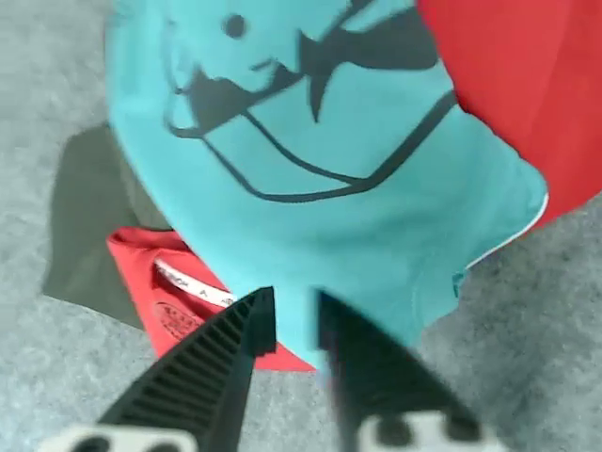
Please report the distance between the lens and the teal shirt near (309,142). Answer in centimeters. Roughly 23 centimeters from the viewpoint.
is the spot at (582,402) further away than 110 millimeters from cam yes
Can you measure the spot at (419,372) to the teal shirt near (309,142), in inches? Best guess: 6 inches.
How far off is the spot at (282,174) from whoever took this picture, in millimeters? Looks like 235 millimeters.
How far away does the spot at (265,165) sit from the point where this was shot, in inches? The spot at (265,165) sits about 9 inches away.
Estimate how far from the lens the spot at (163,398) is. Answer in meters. Its depth is about 0.09 meters.
